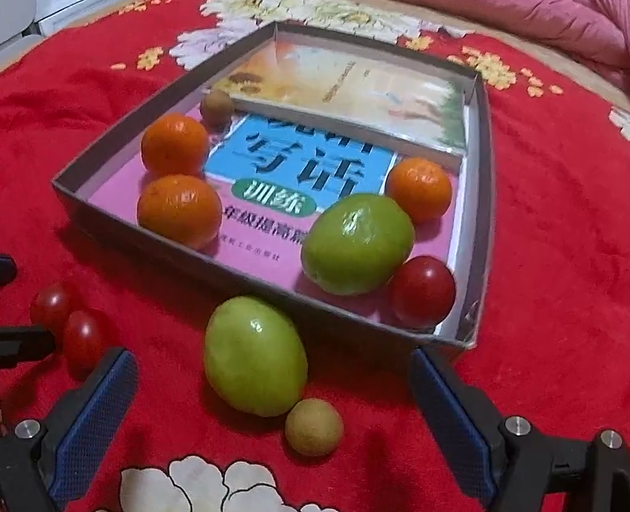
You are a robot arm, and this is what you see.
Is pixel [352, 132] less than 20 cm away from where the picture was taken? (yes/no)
no
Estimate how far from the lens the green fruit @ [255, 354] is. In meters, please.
0.13 m
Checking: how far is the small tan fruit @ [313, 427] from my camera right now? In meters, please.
0.13 m
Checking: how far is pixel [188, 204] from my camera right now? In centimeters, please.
16 cm
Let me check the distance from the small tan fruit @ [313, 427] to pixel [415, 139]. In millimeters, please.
193 mm
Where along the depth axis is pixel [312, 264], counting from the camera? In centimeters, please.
16 cm
